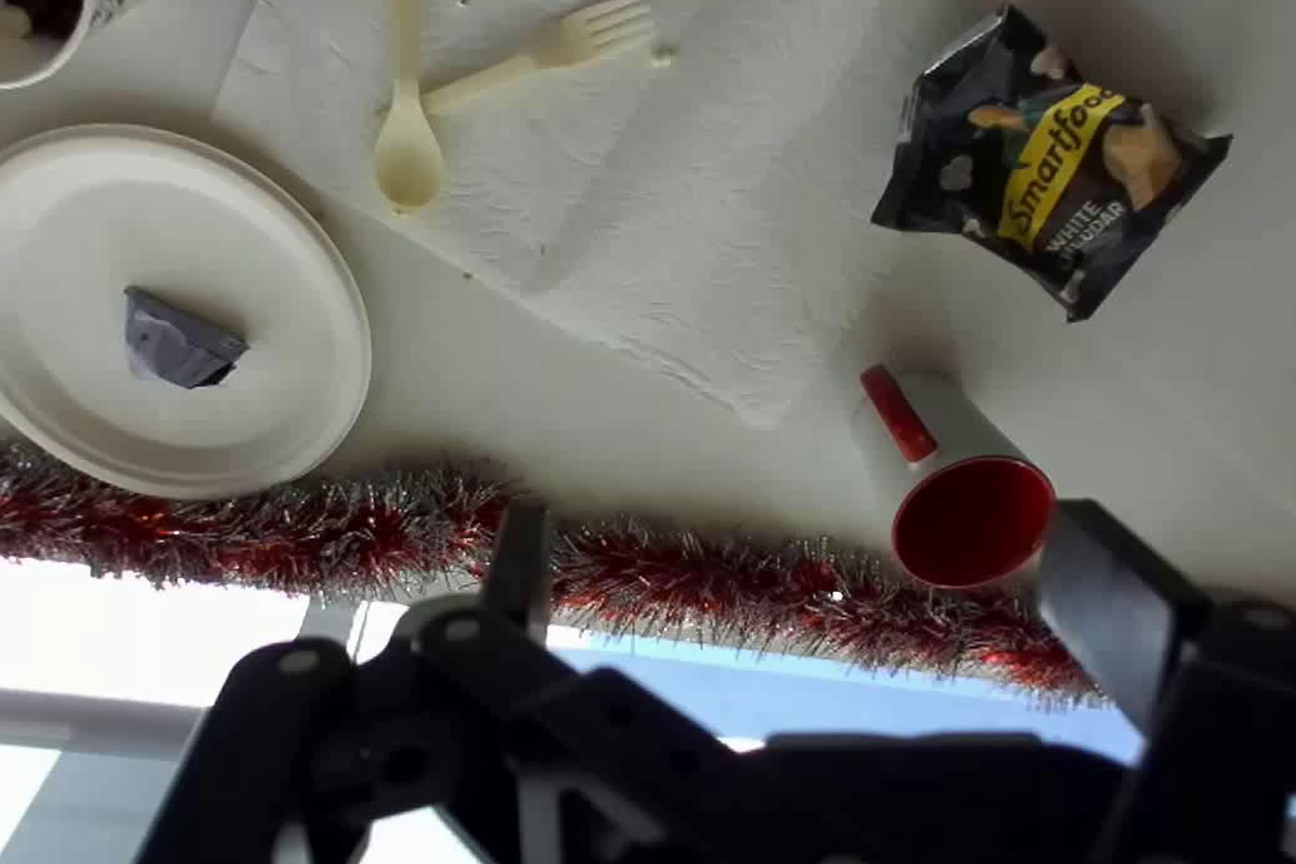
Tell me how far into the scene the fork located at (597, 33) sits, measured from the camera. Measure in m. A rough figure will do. 0.46 m
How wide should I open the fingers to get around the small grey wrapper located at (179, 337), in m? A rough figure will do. 0.04 m
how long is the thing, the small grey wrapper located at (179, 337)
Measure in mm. 66 mm
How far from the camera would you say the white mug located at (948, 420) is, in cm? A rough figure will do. 51 cm
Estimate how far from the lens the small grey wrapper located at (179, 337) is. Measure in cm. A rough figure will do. 51 cm
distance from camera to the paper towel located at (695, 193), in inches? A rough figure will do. 20 in
